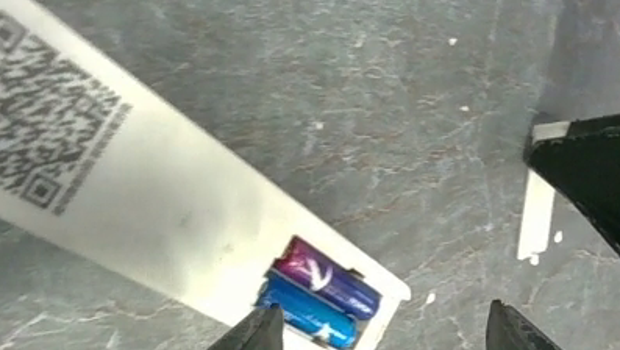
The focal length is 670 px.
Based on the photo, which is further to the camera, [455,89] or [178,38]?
[455,89]

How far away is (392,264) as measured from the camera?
9.31 inches

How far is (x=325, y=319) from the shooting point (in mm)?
190

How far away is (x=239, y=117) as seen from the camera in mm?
181

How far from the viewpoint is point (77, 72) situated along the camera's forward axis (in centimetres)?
12.9

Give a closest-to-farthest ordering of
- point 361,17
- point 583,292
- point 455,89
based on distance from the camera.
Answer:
point 361,17
point 455,89
point 583,292

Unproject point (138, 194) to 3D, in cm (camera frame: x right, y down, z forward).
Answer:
(-3.4, 0.4, 14.2)

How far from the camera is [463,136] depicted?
0.247 m

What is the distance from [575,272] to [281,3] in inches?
9.34

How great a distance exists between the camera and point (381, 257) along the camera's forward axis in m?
0.231

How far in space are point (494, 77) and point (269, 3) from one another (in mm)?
108

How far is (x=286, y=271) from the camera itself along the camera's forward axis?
0.176 m

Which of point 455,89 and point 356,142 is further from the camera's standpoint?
point 455,89

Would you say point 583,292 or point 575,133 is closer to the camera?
point 575,133

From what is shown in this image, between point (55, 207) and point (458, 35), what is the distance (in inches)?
5.93

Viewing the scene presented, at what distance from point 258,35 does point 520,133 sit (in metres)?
0.139

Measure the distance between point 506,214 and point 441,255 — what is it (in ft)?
0.145

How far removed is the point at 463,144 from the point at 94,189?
15.0 centimetres

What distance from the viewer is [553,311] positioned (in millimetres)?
334

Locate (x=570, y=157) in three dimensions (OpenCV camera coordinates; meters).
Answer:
(0.104, -0.007, 0.258)

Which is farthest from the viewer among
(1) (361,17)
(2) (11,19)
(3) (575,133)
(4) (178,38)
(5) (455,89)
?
(3) (575,133)

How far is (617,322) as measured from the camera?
1.322 feet

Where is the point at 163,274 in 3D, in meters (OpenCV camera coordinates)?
(-0.031, 0.022, 0.150)
